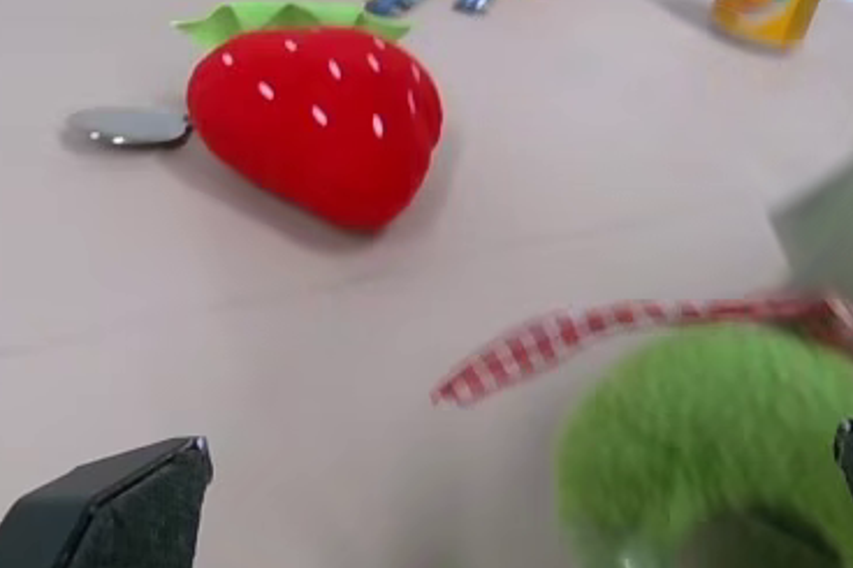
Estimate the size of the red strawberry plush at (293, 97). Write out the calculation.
Real size ~ 8.2 cm
Endpoints: (210, 55), (428, 167)
Apparent size = sqrt((428 - 210)**2 + (167 - 55)**2) = 245 px
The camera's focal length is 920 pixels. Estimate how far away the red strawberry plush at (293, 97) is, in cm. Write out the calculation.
Distance = focal length * real size / apparent size = 920 * 8.2 / 245 = 30.8 cm
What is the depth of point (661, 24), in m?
0.59
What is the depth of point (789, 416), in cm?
12.4
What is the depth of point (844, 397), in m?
0.12
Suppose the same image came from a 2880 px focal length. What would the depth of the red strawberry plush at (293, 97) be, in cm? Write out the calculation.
Distance = focal length * real size / apparent size = 2880 * 8.2 / 245 = 96.4 cm
